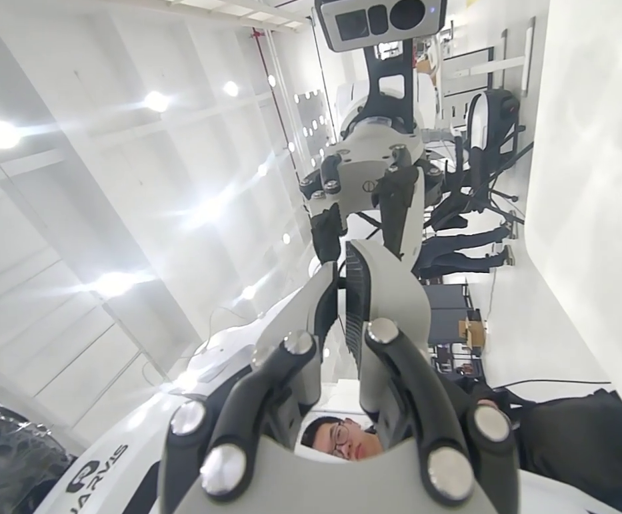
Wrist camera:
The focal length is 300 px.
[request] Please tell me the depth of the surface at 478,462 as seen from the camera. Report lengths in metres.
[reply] 0.06
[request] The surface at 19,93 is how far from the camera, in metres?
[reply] 3.61
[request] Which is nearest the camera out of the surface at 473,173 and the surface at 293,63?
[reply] surface at 473,173
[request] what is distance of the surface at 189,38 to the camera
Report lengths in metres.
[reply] 5.01
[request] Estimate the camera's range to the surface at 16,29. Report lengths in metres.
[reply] 3.54
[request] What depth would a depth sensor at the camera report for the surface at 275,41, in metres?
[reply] 6.36
